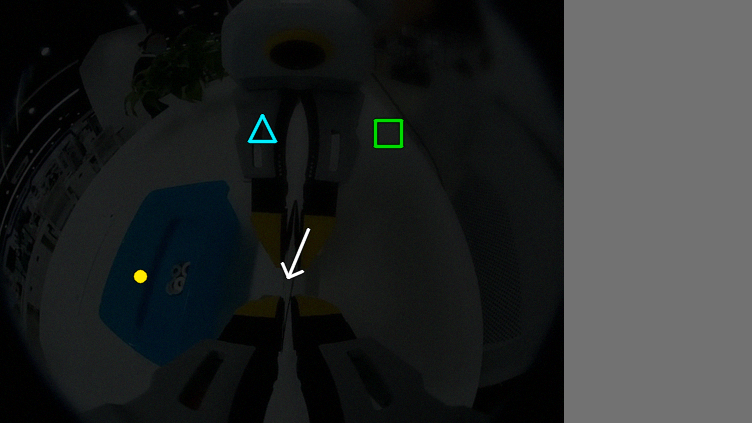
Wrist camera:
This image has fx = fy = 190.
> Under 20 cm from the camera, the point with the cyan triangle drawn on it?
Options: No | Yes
Yes
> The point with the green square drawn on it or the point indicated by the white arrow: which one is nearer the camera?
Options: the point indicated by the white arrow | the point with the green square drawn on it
the point indicated by the white arrow
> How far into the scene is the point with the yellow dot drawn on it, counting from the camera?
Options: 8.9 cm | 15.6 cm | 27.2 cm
15.6 cm
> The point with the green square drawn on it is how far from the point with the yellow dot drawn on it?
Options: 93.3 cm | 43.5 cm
43.5 cm
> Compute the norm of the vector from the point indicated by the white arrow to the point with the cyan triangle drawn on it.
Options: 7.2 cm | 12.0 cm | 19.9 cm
12.0 cm
